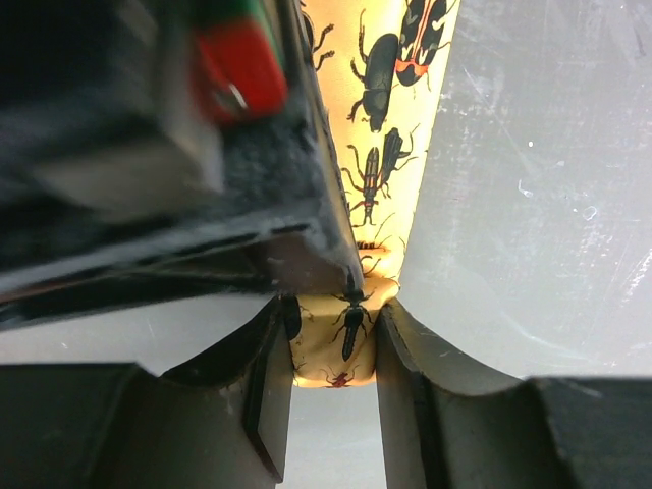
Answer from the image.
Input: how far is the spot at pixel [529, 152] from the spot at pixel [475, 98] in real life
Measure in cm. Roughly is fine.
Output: Roughly 3 centimeters
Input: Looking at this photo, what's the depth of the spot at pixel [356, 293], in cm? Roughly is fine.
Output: Roughly 13 centimeters
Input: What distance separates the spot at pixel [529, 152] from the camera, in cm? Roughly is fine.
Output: Roughly 13 centimeters
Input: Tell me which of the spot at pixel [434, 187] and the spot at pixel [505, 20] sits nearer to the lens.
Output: The spot at pixel [505, 20]
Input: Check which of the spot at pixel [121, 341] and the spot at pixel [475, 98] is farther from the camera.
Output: The spot at pixel [121, 341]
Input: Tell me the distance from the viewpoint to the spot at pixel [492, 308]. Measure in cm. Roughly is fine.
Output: Roughly 16 centimeters
